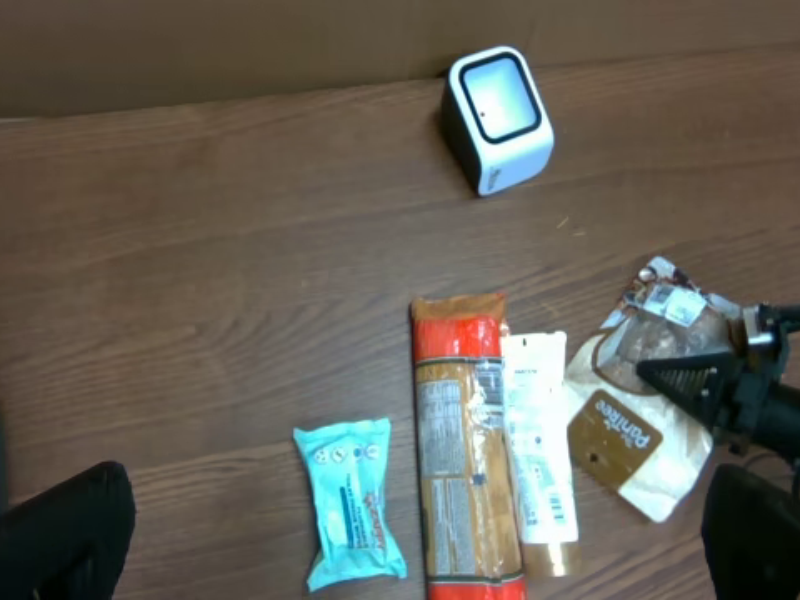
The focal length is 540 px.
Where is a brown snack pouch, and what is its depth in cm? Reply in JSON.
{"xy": [465, 475], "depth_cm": 45.7}
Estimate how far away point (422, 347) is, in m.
0.504
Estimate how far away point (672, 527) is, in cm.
50.2
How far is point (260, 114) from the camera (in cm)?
60.2
